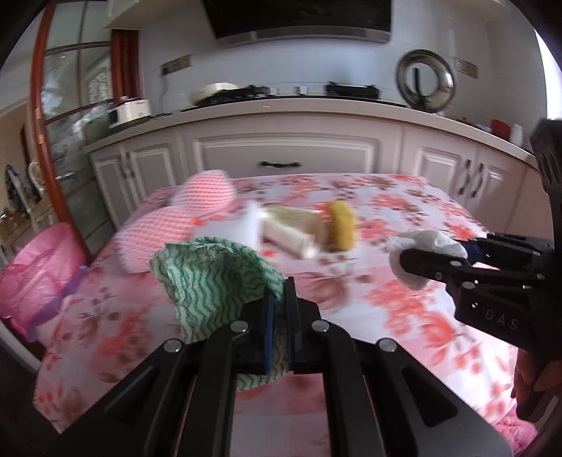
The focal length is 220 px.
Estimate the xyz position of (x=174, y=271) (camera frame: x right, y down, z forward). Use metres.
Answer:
(-0.064, 0.024, 0.118)

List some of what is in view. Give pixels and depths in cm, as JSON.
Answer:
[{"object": "green wavy-striped cloth", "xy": [211, 278], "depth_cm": 12.2}]

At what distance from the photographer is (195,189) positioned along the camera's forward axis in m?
0.363

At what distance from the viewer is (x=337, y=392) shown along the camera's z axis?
4.5 cm

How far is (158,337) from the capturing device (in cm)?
18.7

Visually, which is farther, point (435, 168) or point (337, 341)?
point (435, 168)

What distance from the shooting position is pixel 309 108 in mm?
519

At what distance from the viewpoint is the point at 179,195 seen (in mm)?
359

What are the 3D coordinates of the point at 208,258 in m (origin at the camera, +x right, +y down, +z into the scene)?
(-0.043, 0.016, 0.122)

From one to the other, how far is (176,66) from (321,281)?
4.984 ft

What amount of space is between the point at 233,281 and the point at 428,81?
137.6 centimetres

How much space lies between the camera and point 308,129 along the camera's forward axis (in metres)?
0.579

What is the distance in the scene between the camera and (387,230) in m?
0.328

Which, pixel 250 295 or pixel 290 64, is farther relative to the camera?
pixel 290 64

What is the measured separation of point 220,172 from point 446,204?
518mm

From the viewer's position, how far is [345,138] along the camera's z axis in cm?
56.8

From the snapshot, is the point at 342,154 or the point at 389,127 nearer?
the point at 389,127

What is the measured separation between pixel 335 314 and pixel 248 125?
1.949ft
